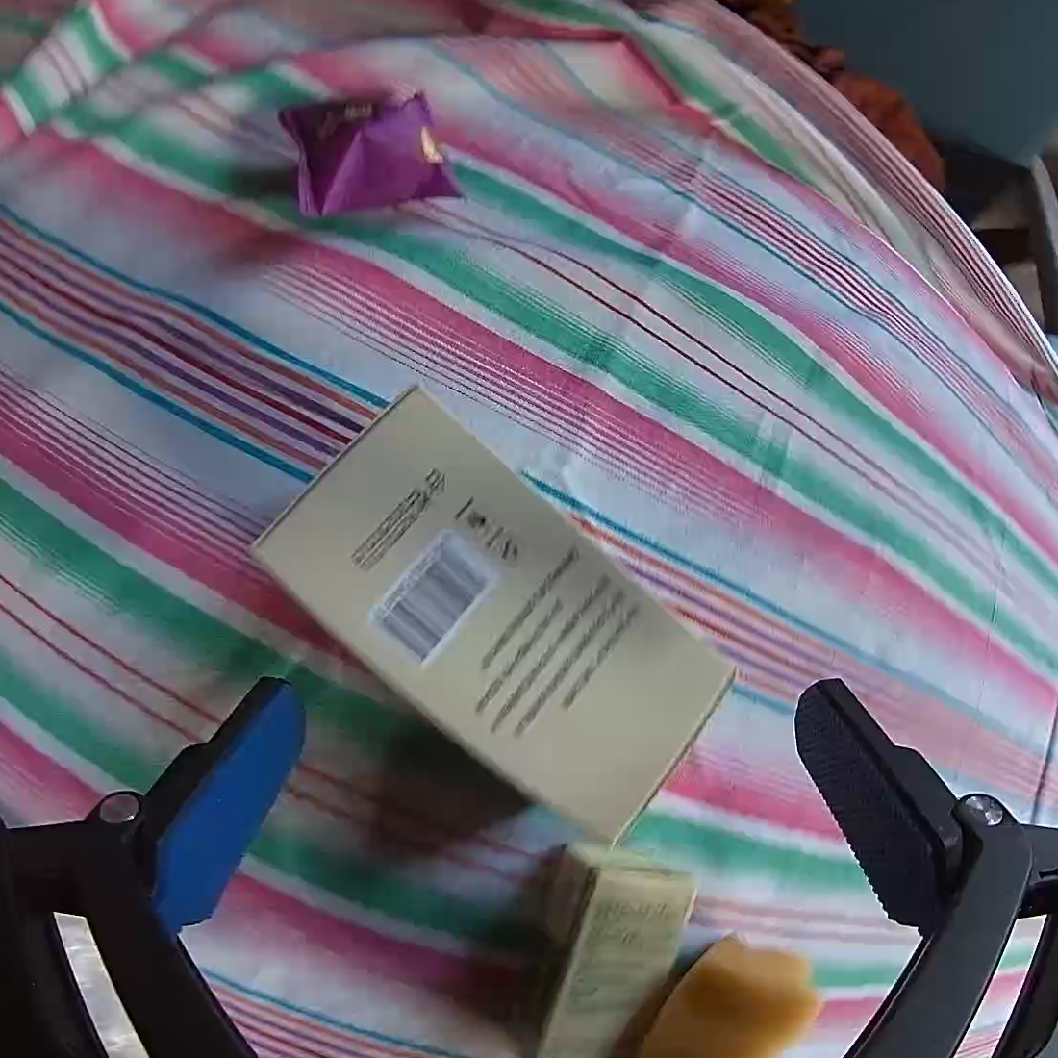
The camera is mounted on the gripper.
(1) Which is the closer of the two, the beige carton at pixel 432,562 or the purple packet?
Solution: beige carton
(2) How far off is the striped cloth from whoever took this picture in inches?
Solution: 8.3
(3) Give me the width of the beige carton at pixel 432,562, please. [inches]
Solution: 1.9
